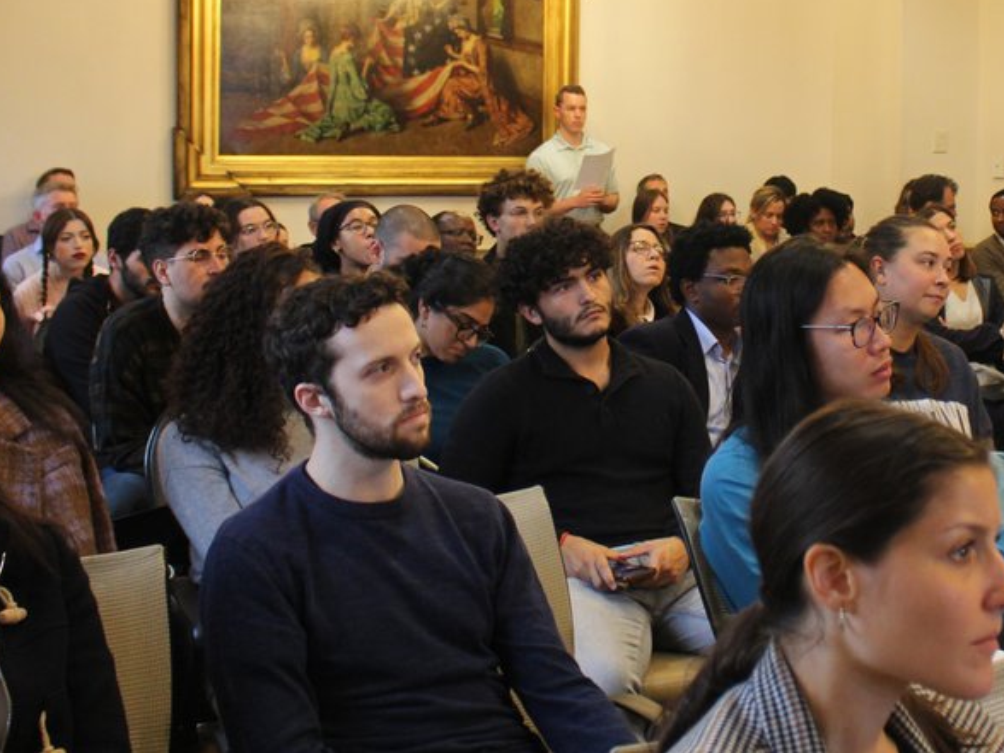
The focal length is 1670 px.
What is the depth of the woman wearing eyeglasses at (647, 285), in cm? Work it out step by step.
Edges: (639, 224), (645, 324)
Physical span ≈ 34.8 cm
Apparent span = √((645 - 639)² + (324 - 224)²) = 100 px
Depth = focal length · physical span / apparent span = 1670 · 34.8 / 100 = 581.2 cm
